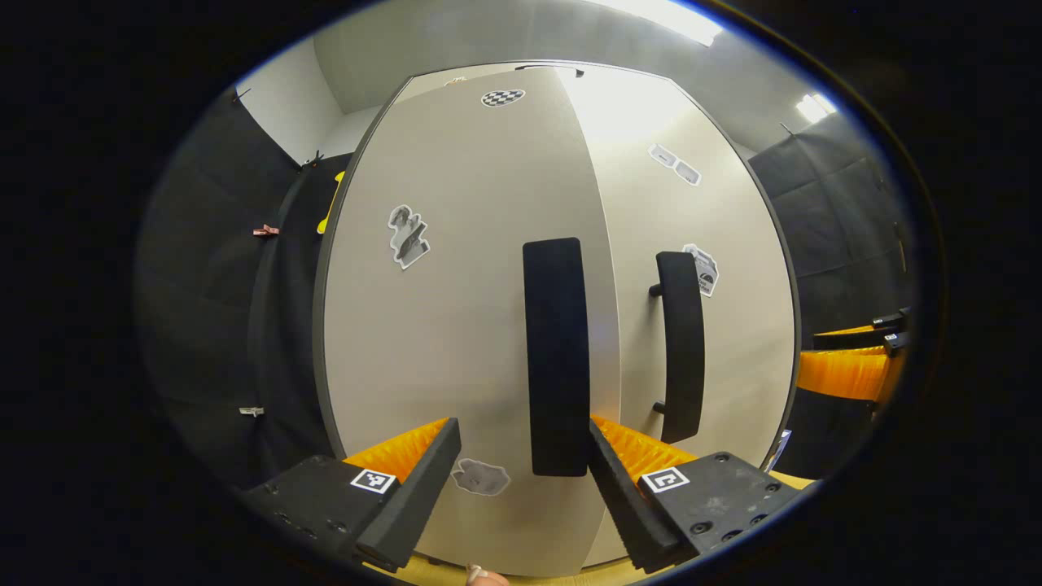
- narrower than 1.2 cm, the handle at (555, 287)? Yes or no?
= no
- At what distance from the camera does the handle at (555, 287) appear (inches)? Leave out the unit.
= 4.8
